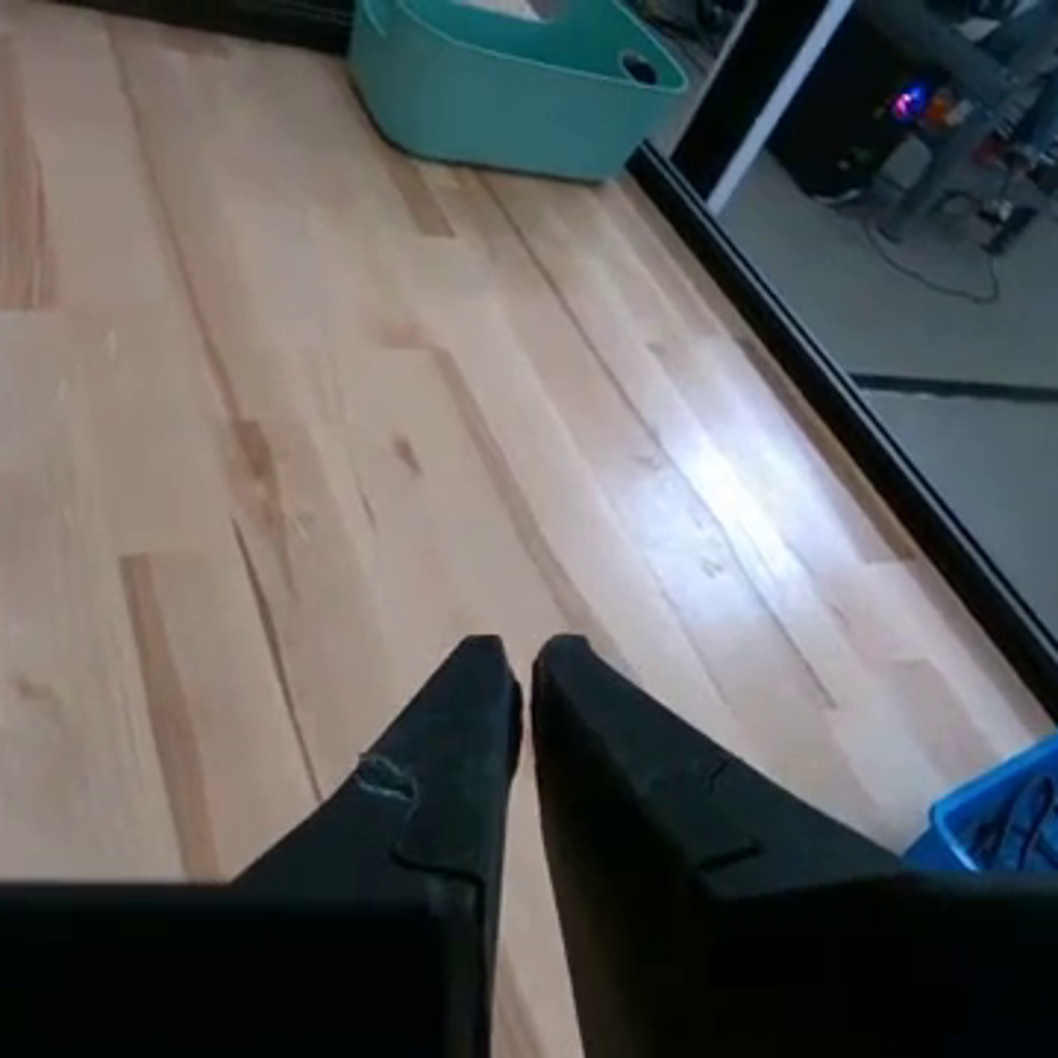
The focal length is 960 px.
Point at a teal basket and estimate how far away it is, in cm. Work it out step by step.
Pixel: (492, 89)
Opposite edges: (360, 91), (683, 91)
Size in pixels = 683 − 360 = 323 px
True size ≈ 20.0 cm
Depth = focal length × true size / size in pixels = 960 × 20.0 / 323 = 59.4 cm
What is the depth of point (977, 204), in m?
3.407
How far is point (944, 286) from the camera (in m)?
3.067
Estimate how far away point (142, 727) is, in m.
0.291
